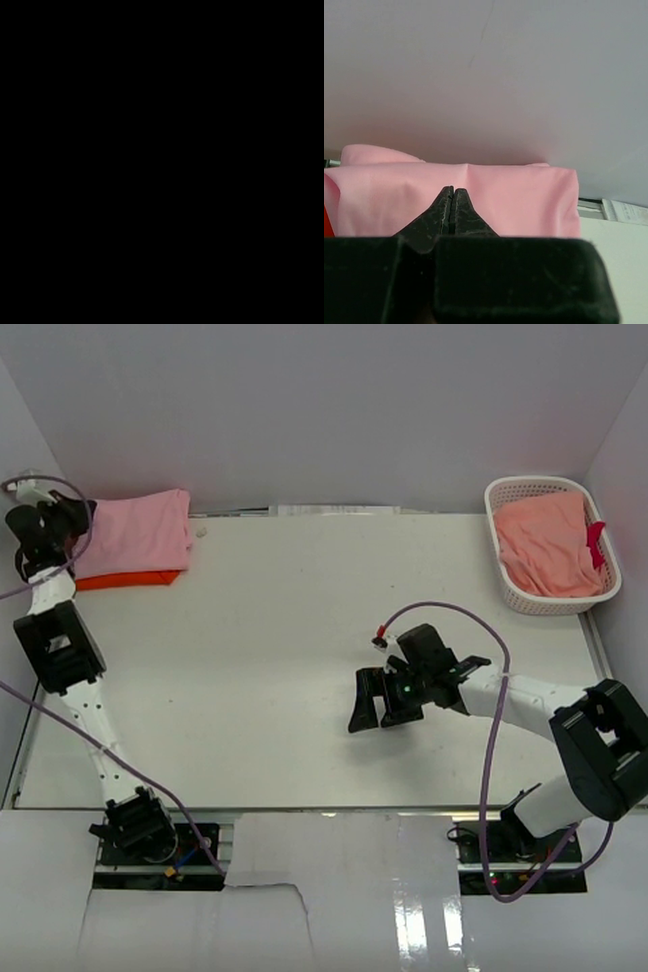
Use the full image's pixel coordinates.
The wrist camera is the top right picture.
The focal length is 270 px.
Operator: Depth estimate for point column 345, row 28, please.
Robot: About 15.7 cm.
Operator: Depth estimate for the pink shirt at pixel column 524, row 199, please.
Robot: About 26.7 cm.
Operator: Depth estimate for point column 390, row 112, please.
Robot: About 22.2 cm.
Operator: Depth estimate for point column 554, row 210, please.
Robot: About 27.5 cm.
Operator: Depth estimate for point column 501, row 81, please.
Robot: About 21.8 cm.
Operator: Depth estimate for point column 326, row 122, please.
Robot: About 21.6 cm.
